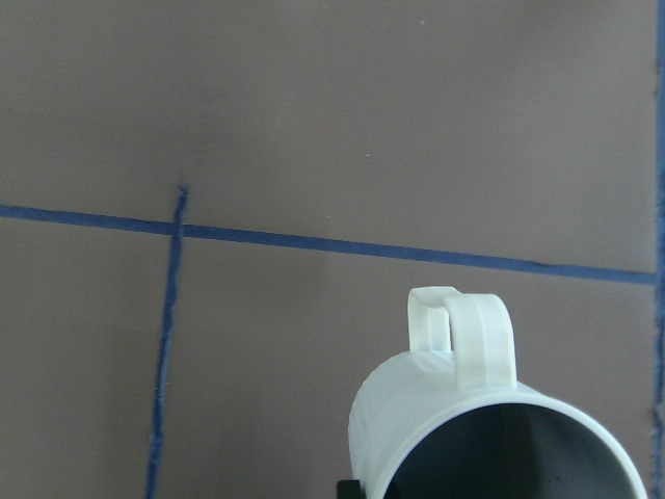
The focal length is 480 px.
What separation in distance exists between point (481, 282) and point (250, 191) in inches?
7.91

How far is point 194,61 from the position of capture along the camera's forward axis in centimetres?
39.6

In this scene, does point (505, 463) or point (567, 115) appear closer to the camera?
point (505, 463)

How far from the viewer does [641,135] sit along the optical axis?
411 mm

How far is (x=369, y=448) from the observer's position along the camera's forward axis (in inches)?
7.13

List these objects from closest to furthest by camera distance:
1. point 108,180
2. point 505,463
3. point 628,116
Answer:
point 505,463
point 108,180
point 628,116

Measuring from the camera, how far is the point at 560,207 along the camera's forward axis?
0.402 m

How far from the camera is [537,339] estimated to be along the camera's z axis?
0.392m

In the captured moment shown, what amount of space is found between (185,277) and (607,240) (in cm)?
34.7

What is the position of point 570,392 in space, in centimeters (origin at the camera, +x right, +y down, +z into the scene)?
(19.2, 11.3, 39.0)

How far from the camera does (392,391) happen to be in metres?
0.204

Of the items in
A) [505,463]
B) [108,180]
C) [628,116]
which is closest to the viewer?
[505,463]

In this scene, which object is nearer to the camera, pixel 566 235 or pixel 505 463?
pixel 505 463

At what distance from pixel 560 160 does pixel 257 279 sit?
0.888ft

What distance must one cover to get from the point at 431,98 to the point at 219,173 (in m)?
0.186

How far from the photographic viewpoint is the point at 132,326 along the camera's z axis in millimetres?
377

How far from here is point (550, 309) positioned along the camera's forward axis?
39.5 cm

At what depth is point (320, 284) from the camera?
15.22 inches

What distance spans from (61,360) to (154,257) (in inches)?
4.14

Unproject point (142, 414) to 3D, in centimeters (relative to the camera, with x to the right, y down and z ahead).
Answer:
(-14.6, 12.5, 37.2)

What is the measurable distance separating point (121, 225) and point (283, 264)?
132 millimetres

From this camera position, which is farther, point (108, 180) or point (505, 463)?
point (108, 180)

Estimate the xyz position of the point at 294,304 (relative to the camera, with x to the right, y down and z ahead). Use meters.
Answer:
(-0.031, 0.041, 0.384)
